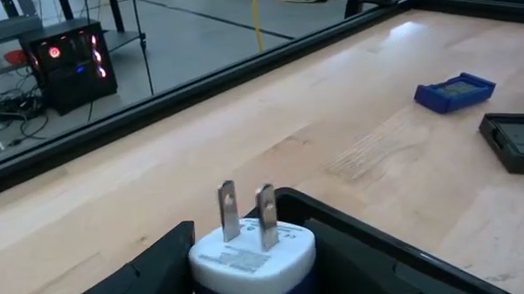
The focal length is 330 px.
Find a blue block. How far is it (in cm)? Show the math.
Pixel: (444, 97)
Endpoints: (420, 102), (491, 82)
Apparent span = sqrt((491 - 420)^2 + (102 - 82)^2) = 74 px
Physical span: about 6.7 cm
Distance = focal length * physical span / apparent span = 330 * 6.7 / 74 = 29.9 cm
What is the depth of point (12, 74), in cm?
269.7
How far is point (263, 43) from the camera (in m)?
2.934
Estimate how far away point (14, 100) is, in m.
2.335
